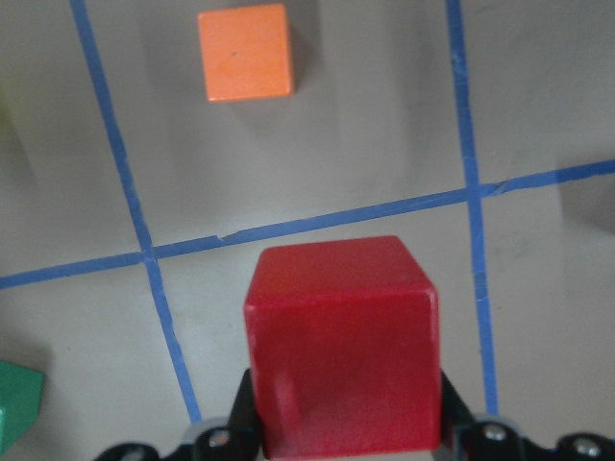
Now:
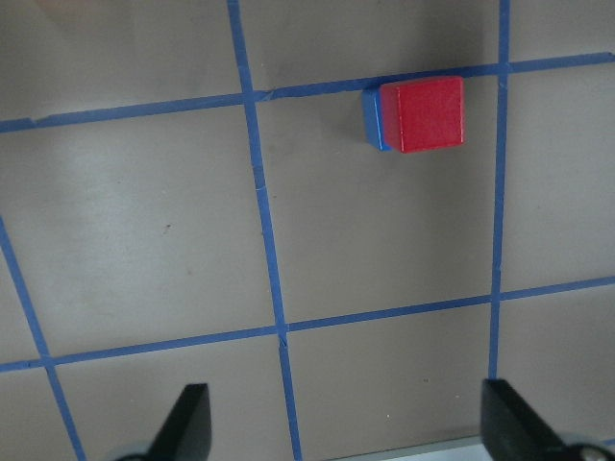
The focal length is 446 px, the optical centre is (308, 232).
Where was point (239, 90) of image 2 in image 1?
[462, 185]
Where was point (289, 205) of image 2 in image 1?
[517, 316]
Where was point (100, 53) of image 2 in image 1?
[299, 156]
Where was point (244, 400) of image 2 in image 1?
out of view
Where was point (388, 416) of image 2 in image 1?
out of view
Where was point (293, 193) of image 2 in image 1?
[522, 302]
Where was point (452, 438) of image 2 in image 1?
out of view
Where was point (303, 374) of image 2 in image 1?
out of view
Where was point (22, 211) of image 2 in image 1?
[203, 337]
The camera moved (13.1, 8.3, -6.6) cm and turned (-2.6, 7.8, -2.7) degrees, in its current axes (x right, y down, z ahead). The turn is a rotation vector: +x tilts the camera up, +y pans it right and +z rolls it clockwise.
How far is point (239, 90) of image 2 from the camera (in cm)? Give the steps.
In image 1: (462, 185)
Lens distortion: small
Corrected for the turn = (462, 185) rotated by (2.6, -7.8, 2.7) degrees = (400, 172)
Shift in x = 400 - 239 = 161 px
Pixels from centre = 400 - 308 = 92 px
Depth = (focal length * move right - pixels from centre * move ahead) / shift = (446 * 13.1 - 92 * (-6.6)) / 161 = (5842.6 - (-607.2)) / 161 = 6449.8 / 161 = 40.1 cm
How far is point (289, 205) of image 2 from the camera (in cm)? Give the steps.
In image 1: (517, 316)
Lens distortion: small
Corrected for the turn = (517, 316) rotated by (2.6, -7.8, 2.7) degrees = (442, 299)
Shift in x = 442 - 289 = 153 px
Pixels from centre = 442 - 308 = 134 px
Depth = (focal length * move right - pixels from centre * move ahead) / shift = (446 * 13.1 - 134 * (-6.6)) / 153 = (5842.6 - (-884.4)) / 153 = 6727 / 153 = 44.0 cm
